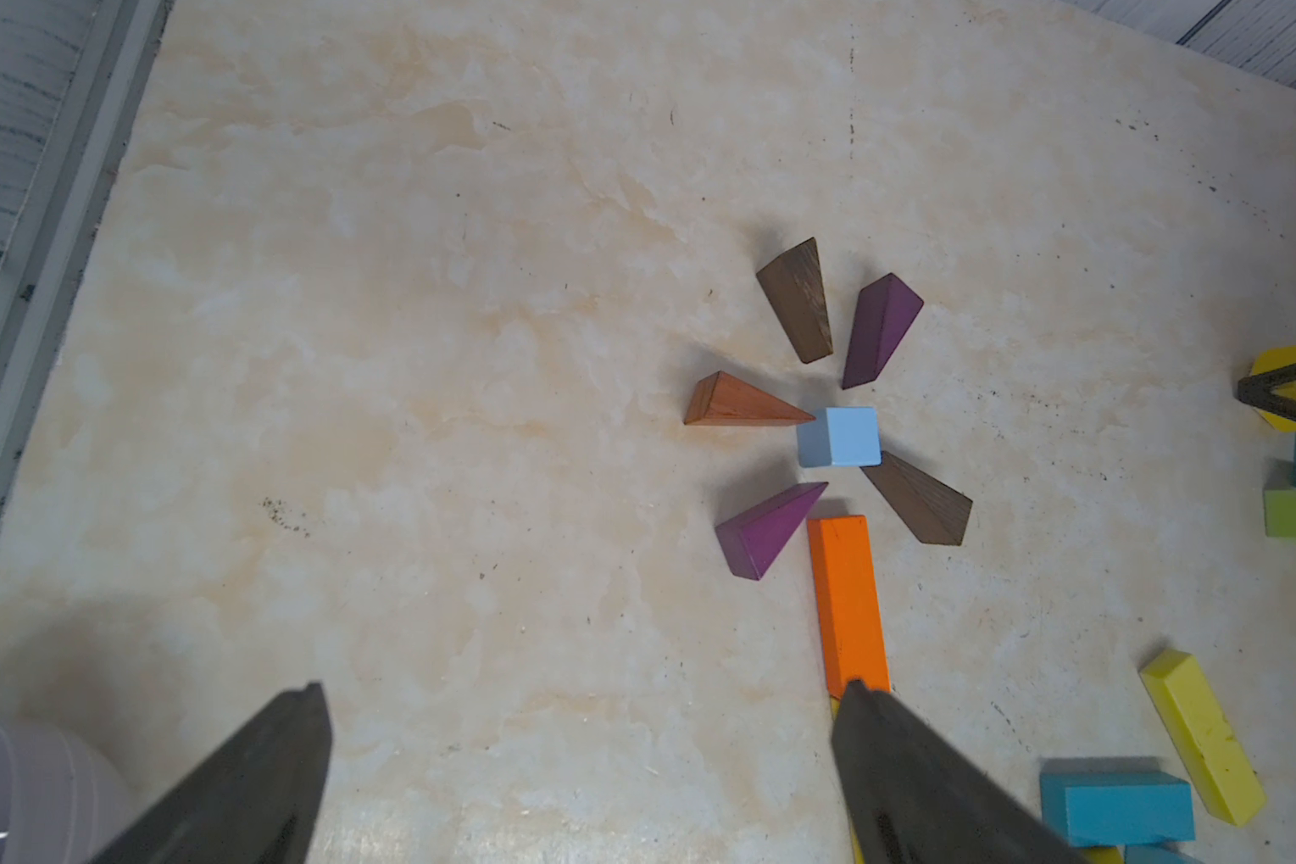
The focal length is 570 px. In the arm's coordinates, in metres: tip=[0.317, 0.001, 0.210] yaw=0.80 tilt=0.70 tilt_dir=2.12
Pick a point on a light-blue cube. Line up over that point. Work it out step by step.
Light-blue cube: at (837, 442)
Going straight down, the gripper lands at: (486, 579)
Gap right in the picture ≈ 0.180 m
Gap up in the picture ≈ 0.065 m
Picture right, in the arm's axes = (cos(yaw), sin(yaw)) = (cos(0.80), sin(0.80)) = (0.697, 0.717)
Picture up, in the arm's axes = (-sin(yaw), cos(yaw)) = (-0.717, 0.697)
Move = gap right × picture right + gap up × picture up = 0.180 × (0.697, 0.717) + 0.065 × (-0.717, 0.697) = (0.079, 0.174) m
Goal = tip + move = (0.317, 0.001) + (0.079, 0.174) = (0.396, 0.175) m
Length of the move = √(0.079² + 0.174²) = 0.191 m
Lined up before the move (within 0.02 m)? 0.191 ≥ 0.02, so no
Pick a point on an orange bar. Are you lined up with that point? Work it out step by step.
Orange bar: at (843, 565)
Going straight down, the gripper lands at: (486, 579)
Gap right in the picture ≈ 0.190 m
Gap up in the picture ≈ 0.004 m
Picture right, in the arm's axes = (cos(yaw), sin(yaw)) = (cos(0.80), sin(0.80)) = (0.697, 0.717)
Picture up, in the arm's axes = (-sin(yaw), cos(yaw)) = (-0.717, 0.697)
Move = gap right × picture right + gap up × picture up = 0.190 × (0.697, 0.717) + 0.004 × (-0.717, 0.697) = (0.130, 0.139) m
Goal = tip + move = (0.317, 0.001) + (0.130, 0.139) = (0.447, 0.140) m
Length of the move = √(0.130² + 0.139²) = 0.190 m
Lined up (within 0.02 m)? 0.190 ≥ 0.02, so no
